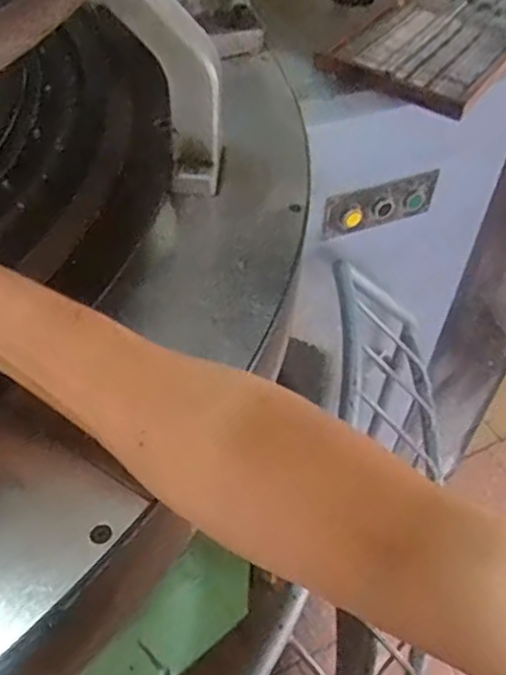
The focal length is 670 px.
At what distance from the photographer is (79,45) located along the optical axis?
698mm

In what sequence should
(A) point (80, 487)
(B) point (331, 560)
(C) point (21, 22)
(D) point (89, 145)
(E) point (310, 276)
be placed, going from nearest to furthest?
1. (B) point (331, 560)
2. (C) point (21, 22)
3. (A) point (80, 487)
4. (D) point (89, 145)
5. (E) point (310, 276)

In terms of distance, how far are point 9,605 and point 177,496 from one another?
9.7 centimetres

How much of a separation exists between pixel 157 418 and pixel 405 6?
2.272 ft

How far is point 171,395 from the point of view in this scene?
1.134ft

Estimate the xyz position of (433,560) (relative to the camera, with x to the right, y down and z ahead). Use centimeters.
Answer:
(8.3, 10.3, 30.8)

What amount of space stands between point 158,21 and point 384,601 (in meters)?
0.41

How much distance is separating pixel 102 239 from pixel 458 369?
0.93m

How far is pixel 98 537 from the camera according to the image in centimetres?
35.9

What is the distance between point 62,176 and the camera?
556 mm

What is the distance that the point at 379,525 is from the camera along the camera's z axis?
32.0 cm

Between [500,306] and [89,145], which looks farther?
[500,306]

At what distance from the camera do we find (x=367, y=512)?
12.70 inches

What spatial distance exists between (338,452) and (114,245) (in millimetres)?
265

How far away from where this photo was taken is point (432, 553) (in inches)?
12.16

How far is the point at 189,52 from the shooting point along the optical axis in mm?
495

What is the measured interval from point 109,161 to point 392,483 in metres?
0.38

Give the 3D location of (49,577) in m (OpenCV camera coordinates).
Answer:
(-0.104, 0.123, 0.347)

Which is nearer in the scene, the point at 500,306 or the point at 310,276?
the point at 310,276

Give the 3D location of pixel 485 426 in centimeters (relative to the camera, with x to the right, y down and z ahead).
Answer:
(67.6, 25.9, 194.1)

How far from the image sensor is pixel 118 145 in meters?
0.59

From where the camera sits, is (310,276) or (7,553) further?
(310,276)

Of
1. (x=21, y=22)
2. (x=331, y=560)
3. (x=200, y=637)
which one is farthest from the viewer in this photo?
(x=200, y=637)
